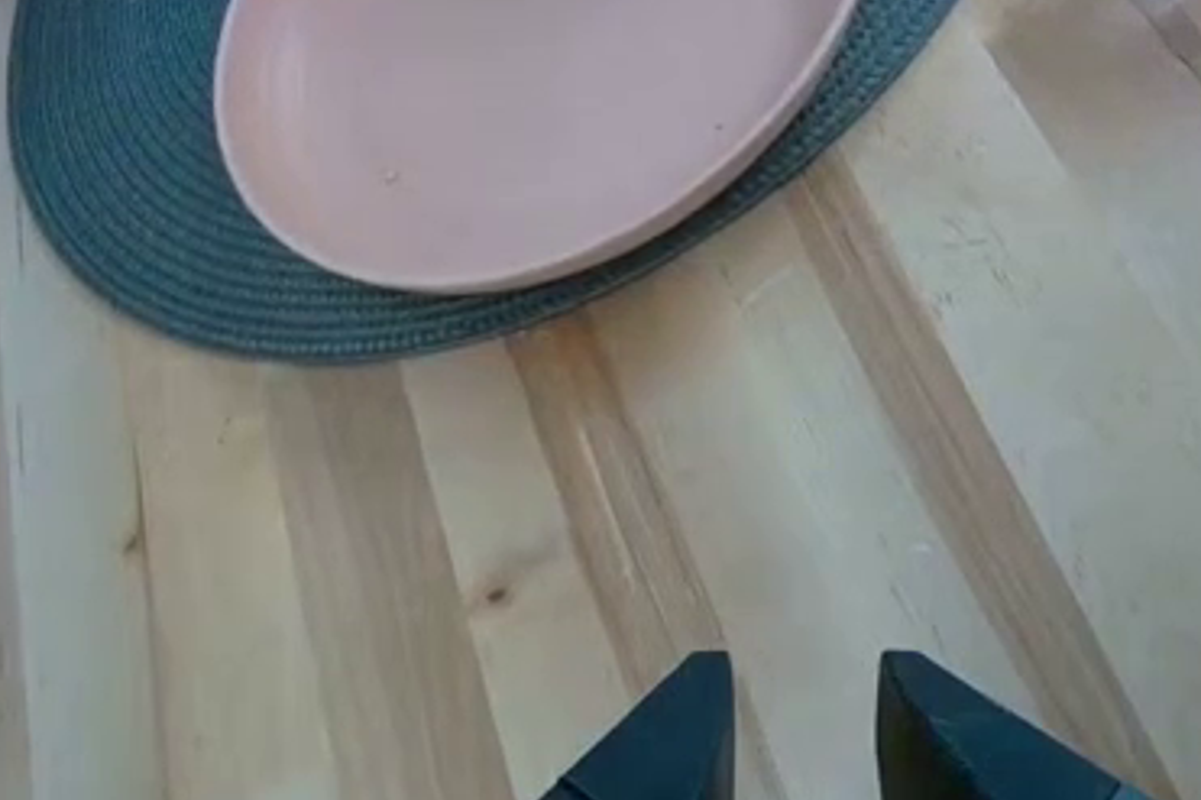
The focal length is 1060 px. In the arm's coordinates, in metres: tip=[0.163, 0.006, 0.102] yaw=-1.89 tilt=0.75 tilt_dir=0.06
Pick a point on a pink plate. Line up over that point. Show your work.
Pink plate: at (490, 108)
Where the gripper would land: (966, 798)
Gap right in the image ≈ -0.115 m
Gap up in the image ≈ 0.186 m
Image right, in the arm's axes = (cos(yaw), sin(yaw)) = (cos(-1.89), sin(-1.89)) = (-0.314, -0.949)
Image up, in the arm's axes = (-sin(yaw), cos(yaw)) = (0.949, -0.314)
Move = gap right · image right + gap up · image up = -0.115 · (-0.314, -0.949) + 0.186 · (0.949, -0.314) = (0.213, 0.051) m
Goal = tip + move = (0.163, 0.006) + (0.213, 0.051) = (0.376, 0.057) m
Distance to move = √(0.213² + 0.051²) = 0.219 m
Lined up already (within 0.02 m)? 0.219 ≥ 0.02, so no
